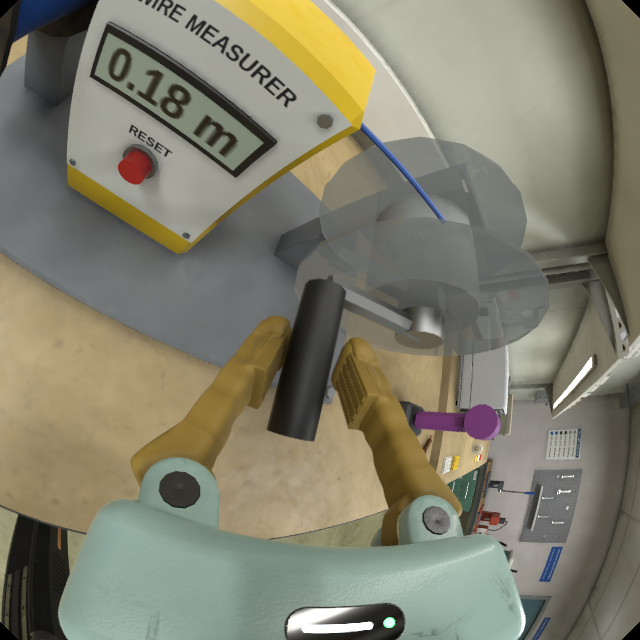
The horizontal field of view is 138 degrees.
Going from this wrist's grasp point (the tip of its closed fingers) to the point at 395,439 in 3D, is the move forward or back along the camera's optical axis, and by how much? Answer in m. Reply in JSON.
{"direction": "back", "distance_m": 0.052}

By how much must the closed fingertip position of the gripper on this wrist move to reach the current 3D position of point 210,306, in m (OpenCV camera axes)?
(-0.093, -0.029, 0.086)

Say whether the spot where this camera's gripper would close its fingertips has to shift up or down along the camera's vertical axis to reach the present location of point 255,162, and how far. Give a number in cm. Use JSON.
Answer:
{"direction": "up", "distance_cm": 8.7}

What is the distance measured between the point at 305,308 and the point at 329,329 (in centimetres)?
1.5

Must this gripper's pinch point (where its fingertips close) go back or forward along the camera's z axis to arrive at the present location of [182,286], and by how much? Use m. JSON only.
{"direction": "forward", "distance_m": 0.067}

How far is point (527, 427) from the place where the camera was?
2.28 meters

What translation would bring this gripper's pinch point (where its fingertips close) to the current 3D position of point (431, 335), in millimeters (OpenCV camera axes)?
(70, -8, 13)

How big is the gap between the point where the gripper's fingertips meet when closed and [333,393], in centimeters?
20.5

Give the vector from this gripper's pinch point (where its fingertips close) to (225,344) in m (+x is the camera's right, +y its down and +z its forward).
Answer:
(-0.081, 0.005, 0.094)

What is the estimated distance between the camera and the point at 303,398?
0.344 feet

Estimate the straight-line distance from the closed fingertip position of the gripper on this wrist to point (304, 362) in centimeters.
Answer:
2.4

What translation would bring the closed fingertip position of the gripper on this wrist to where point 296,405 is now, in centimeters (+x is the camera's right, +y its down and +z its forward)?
(-0.6, 1.8, -3.1)

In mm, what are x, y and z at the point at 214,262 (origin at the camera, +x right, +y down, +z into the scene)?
(-97, -53, 226)

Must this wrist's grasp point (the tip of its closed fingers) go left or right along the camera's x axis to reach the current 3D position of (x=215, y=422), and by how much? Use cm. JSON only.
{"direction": "left", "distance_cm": 2.6}

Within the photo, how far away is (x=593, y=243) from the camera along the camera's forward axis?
1.529 ft

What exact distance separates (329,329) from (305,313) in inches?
0.52

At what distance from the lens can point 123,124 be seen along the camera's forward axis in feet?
0.26

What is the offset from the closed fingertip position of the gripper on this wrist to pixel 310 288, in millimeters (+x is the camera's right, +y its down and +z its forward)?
(-1, -32, -9)

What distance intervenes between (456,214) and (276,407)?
0.527 ft

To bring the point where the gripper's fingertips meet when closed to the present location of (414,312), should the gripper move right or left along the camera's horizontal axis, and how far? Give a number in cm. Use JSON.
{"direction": "right", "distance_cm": 6.0}
